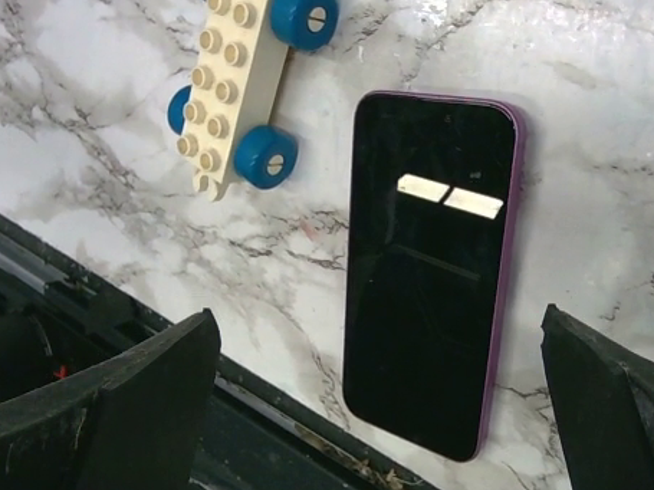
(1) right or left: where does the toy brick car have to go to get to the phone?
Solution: Right
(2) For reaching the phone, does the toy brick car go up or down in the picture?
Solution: Down
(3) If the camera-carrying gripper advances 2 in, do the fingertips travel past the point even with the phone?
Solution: No
